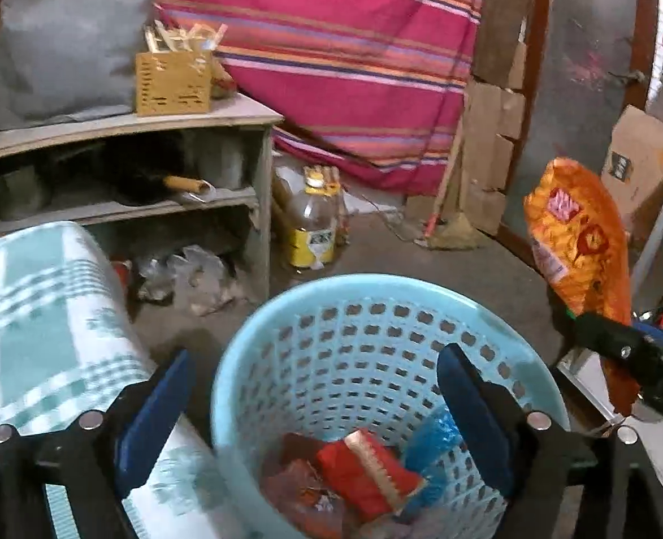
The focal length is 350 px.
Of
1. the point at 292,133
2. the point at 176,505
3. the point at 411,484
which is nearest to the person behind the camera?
the point at 176,505

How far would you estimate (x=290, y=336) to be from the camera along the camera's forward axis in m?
0.278

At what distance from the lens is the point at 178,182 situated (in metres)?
0.591

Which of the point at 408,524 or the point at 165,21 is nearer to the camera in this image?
the point at 408,524

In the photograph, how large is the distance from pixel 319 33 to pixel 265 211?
24.07 inches

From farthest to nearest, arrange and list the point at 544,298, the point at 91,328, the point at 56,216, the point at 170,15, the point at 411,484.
the point at 544,298, the point at 170,15, the point at 56,216, the point at 411,484, the point at 91,328

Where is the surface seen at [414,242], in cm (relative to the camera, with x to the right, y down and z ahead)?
(35.2, -11.3, 145.0)

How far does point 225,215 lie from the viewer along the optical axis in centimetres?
95.9

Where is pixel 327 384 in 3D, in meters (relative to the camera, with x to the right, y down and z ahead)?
(-0.003, 0.119, 0.349)

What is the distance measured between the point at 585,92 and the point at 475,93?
1.737 ft

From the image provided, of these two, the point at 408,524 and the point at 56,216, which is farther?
the point at 56,216

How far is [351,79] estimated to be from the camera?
103.3cm

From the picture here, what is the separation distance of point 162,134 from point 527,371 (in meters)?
0.898

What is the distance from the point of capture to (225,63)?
0.824 m

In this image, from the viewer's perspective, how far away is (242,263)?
96.4 centimetres

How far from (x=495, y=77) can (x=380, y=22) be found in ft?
2.203

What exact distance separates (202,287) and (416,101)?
1.018 meters

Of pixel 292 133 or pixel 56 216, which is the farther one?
pixel 292 133

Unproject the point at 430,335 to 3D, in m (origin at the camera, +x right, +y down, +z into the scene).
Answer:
(0.095, 0.063, 0.322)

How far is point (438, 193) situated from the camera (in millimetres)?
1428

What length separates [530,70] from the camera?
1.152m

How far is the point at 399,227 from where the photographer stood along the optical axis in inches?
60.51

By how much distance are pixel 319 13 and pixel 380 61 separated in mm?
284
